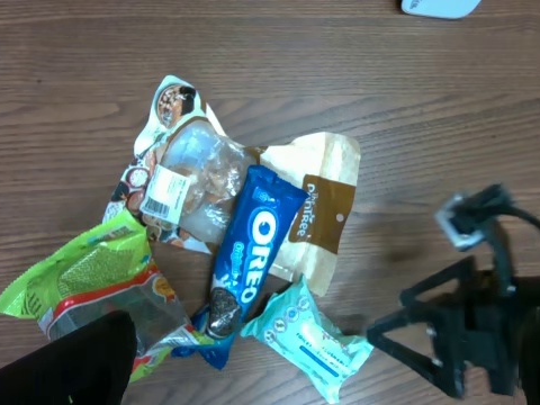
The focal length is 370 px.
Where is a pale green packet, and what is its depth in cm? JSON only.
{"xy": [329, 353], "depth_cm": 34.6}
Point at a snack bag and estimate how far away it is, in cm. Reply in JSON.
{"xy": [99, 277], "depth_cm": 30.7}
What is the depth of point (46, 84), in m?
0.35
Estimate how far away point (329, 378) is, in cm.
35.0
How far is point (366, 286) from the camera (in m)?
0.40
